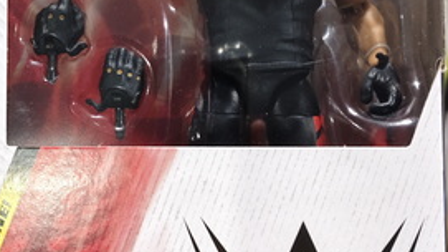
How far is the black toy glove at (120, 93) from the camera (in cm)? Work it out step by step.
Endpoints: (146, 61), (115, 134)
Actual span ≈ 2.4 cm
Span in the image = √((146 − 115)² + (134 − 61)²) = 79 px
Focal length ≈ 660 px
Distance = focal length × actual span ÷ span in the image = 660 × 2.4 ÷ 79 = 20.1 cm
